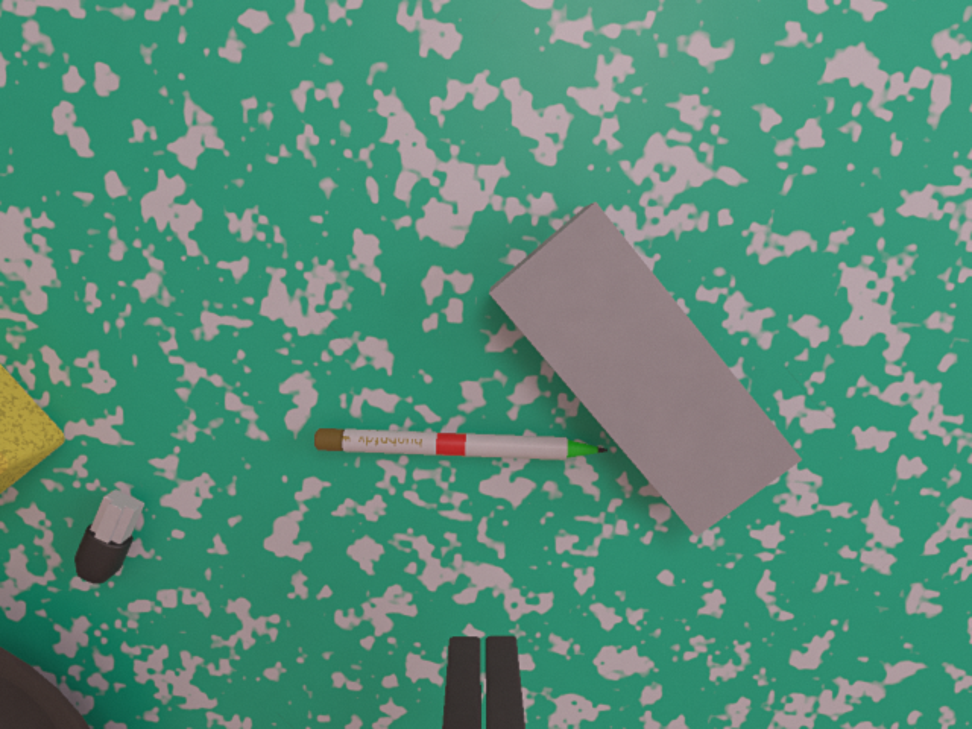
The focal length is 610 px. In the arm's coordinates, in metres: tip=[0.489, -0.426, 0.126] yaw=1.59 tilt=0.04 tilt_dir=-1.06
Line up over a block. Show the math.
Block: pixel (643, 369)
Spot straight below the gripper: (491, 479)
Gap right in the image ≈ 0.048 m
Gap up in the image ≈ 0.045 m
Image right, in the arm's axes = (cos(yaw), sin(yaw)) = (cos(1.59), sin(1.59)) = (-0.019, 1.000)
Image up, in the arm's axes = (-sin(yaw), cos(yaw)) = (-1.000, -0.019)
Move = gap right × image right + gap up × image up = 0.048 × (-0.019, 1.000) + 0.045 × (-1.000, -0.019) = (-0.046, 0.047) m
New position = tip + move = (0.489, -0.426) + (-0.046, 0.047) = (0.443, -0.379) m
Length of the move = √((-0.046)² + 0.047²) = 0.066 m
Lined up before the move (within 0.02 m)? 0.066 ≥ 0.02, so no
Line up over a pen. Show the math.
Pen: pixel (451, 444)
Spot straight below the gripper: (491, 479)
Gap right in the image ≈ -0.013 m
Gap up in the image ≈ 0.016 m
Image right, in the arm's axes = (cos(yaw), sin(yaw)) = (cos(1.59), sin(1.59)) = (-0.019, 1.000)
Image up, in the arm's axes = (-sin(yaw), cos(yaw)) = (-1.000, -0.019)
Move = gap right × image right + gap up × image up = -0.013 × (-0.019, 1.000) + 0.016 × (-1.000, -0.019) = (-0.016, -0.013) m
New position = tip + move = (0.489, -0.426) + (-0.016, -0.013) = (0.473, -0.439) m
Length of the move = √((-0.016)² + (-0.013)²) = 0.021 m
Lined up before the move (within 0.02 m)? 0.021 ≥ 0.02, so no
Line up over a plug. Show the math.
Plug: pixel (108, 538)
Spot straight below the gripper: (491, 479)
Gap right in the image ≈ -0.136 m
Gap up in the image ≈ -0.017 m
Image right, in the arm's axes = (cos(yaw), sin(yaw)) = (cos(1.59), sin(1.59)) = (-0.019, 1.000)
Image up, in the arm's axes = (-sin(yaw), cos(yaw)) = (-1.000, -0.019)
Move = gap right × image right + gap up × image up = -0.136 × (-0.019, 1.000) + (-0.017) × (-1.000, -0.019) = (0.020, -0.136) m
New position = tip + move = (0.489, -0.426) + (0.020, -0.136) = (0.509, -0.562) m
Length of the move = √(0.020² + (-0.136)²) = 0.137 m
Lined up before the move (within 0.02 m)? 0.137 ≥ 0.02, so no
